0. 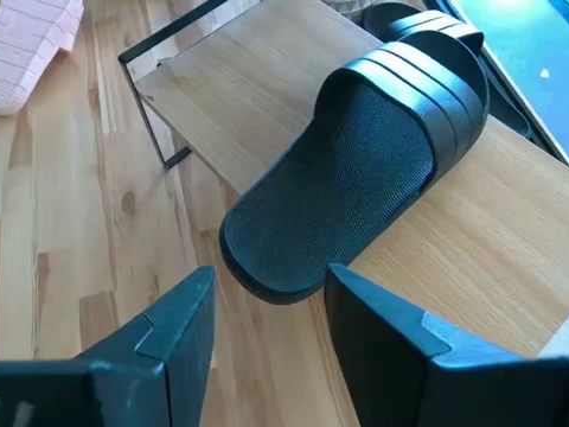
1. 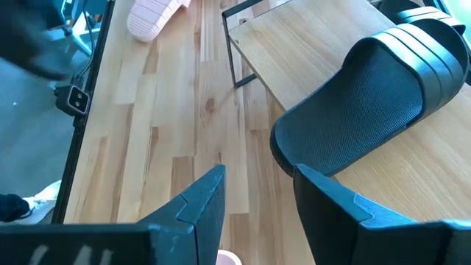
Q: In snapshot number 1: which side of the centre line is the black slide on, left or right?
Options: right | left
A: right
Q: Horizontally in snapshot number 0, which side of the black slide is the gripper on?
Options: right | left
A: left
